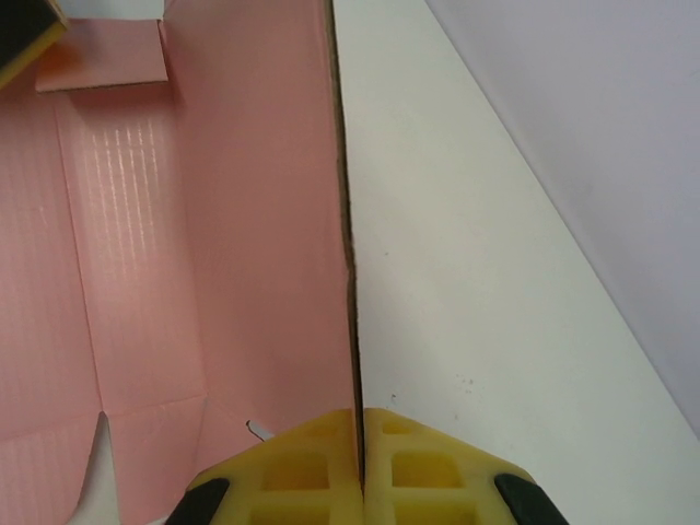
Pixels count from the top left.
Along the viewing direction, how far away is point (266, 445)? Answer in inches. approximately 3 inches
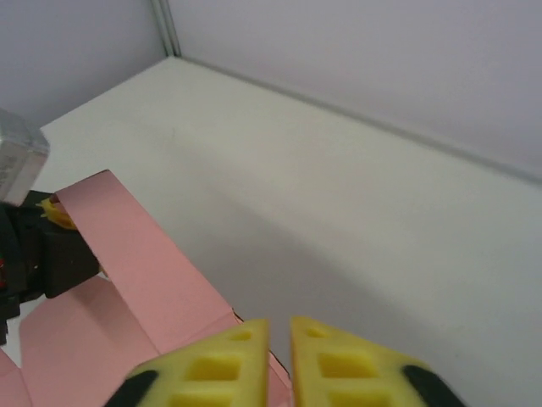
Along the viewing direction, how far away is point (412, 190)? Answer in inches. approximately 18 inches
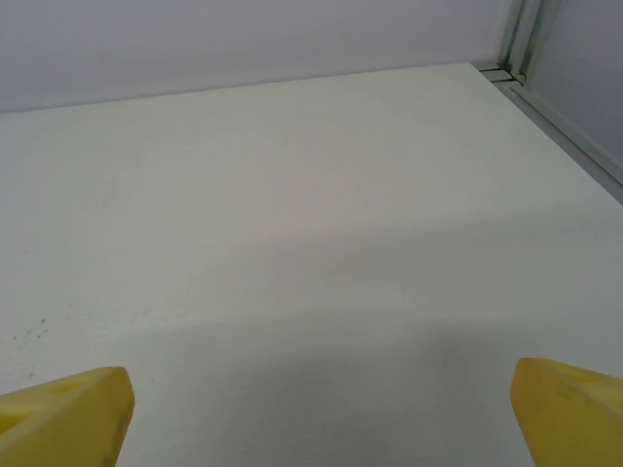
Along the viewing direction, how far away is point (217, 302)? Answer in inches. approximately 8 inches
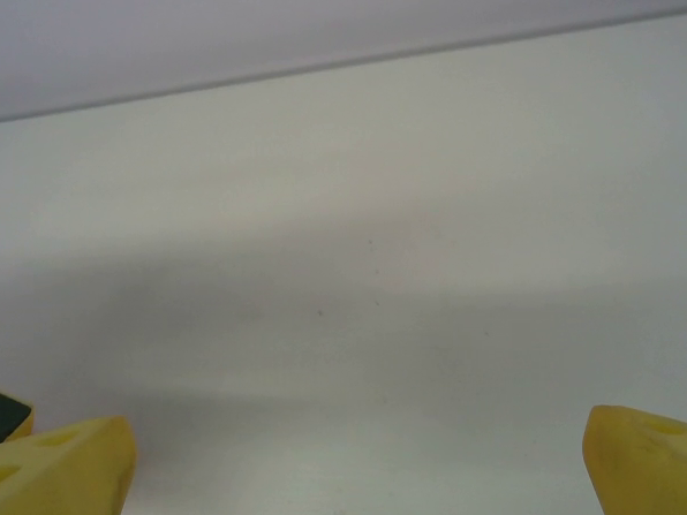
Along the viewing direction, how far away is point (534, 35)? Answer in inches. approximately 19 inches
